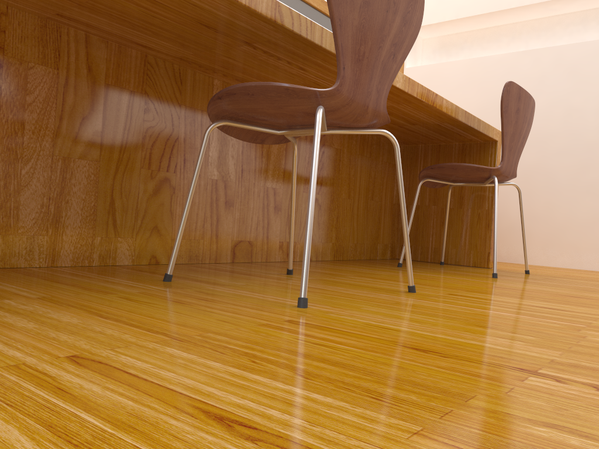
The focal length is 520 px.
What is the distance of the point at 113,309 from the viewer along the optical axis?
729mm

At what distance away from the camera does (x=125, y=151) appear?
133 centimetres

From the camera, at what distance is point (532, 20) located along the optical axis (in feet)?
10.3

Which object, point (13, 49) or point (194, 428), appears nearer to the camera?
point (194, 428)

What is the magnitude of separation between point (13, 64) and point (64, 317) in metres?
0.72

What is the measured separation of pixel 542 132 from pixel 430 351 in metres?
2.64

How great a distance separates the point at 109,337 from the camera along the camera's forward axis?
0.56 metres

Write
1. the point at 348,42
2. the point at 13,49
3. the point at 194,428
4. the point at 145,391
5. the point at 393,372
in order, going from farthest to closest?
the point at 13,49, the point at 348,42, the point at 393,372, the point at 145,391, the point at 194,428

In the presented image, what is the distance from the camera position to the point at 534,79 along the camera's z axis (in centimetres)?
290

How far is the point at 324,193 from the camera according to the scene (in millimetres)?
2035

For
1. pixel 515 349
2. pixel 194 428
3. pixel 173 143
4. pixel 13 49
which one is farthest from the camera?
pixel 173 143

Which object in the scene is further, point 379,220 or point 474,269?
point 379,220

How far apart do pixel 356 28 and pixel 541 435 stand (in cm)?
80

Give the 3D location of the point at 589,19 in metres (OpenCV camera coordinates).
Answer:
(1.64, -1.16, 2.94)

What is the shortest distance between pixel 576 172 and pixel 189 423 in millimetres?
2889

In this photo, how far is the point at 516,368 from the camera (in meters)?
0.55

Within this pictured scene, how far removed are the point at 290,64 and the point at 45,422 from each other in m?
1.18

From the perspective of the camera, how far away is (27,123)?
1.14 meters

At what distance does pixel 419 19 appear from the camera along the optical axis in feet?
3.81

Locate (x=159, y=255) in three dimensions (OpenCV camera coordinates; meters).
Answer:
(-0.39, 0.09, 1.43)

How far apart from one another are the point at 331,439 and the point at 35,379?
9.6 inches

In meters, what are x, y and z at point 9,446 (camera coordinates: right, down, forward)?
(-0.16, 0.13, 0.29)

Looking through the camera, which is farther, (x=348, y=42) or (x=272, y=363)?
(x=348, y=42)
